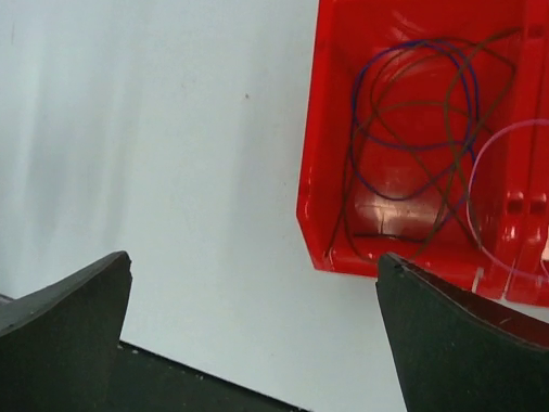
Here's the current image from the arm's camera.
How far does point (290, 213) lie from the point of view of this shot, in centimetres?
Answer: 35.2
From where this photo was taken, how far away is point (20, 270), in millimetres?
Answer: 478
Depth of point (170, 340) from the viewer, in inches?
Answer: 15.4
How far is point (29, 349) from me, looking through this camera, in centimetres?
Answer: 8.1
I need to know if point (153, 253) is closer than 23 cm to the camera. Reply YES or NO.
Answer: NO
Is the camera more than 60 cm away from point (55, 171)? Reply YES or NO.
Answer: NO
